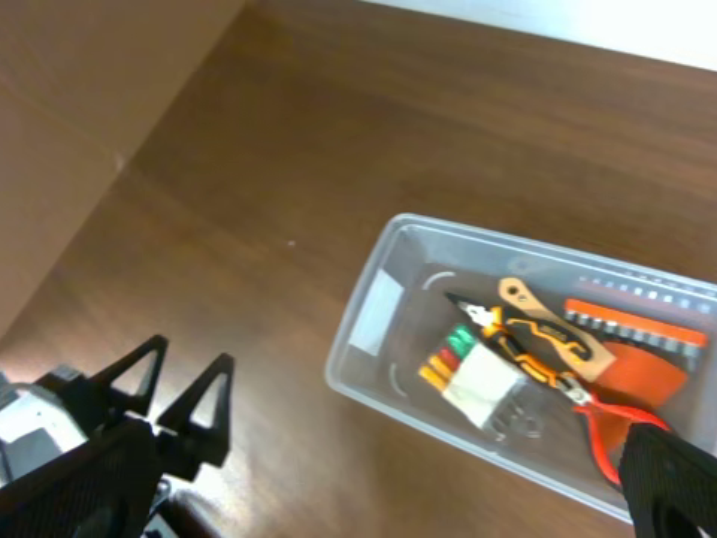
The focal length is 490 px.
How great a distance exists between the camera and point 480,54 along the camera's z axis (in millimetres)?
647

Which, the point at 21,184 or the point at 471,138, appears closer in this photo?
the point at 471,138

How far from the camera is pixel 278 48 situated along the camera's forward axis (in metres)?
0.824

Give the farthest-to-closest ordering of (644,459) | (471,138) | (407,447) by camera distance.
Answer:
(471,138) → (407,447) → (644,459)

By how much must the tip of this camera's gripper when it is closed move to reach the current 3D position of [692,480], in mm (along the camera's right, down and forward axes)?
(46, -2, -24)

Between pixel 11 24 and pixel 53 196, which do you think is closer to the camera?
pixel 11 24

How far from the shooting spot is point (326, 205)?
0.659 metres

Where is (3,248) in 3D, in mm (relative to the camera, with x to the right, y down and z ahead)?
(-561, -32, 792)

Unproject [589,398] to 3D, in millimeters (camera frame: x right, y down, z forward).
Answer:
(205, 115, 418)

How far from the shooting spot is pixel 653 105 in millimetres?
523

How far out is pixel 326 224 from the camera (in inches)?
25.48

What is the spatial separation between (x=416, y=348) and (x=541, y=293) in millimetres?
146

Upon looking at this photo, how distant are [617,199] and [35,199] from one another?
84.4 cm

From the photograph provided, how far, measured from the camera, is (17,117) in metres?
0.728

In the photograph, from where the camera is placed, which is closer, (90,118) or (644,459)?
(644,459)

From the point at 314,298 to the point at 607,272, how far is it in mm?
344

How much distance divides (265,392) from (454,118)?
420 millimetres

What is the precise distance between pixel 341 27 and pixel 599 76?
0.415 metres

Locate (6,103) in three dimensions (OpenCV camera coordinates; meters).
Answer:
(-0.501, -0.236, 0.712)

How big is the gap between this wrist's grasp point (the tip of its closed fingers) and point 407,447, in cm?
43.3

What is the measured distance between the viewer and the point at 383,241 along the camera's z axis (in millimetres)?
485

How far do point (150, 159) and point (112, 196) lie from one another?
0.300 feet

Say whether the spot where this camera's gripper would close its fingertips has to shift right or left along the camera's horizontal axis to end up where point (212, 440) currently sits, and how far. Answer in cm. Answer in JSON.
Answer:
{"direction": "left", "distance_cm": 12.1}

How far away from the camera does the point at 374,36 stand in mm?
741

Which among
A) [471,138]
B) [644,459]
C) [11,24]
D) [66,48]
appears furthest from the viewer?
[66,48]

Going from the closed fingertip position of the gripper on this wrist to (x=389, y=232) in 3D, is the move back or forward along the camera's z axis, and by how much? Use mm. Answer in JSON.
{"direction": "forward", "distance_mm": 391}

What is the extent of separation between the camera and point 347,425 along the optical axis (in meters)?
0.534
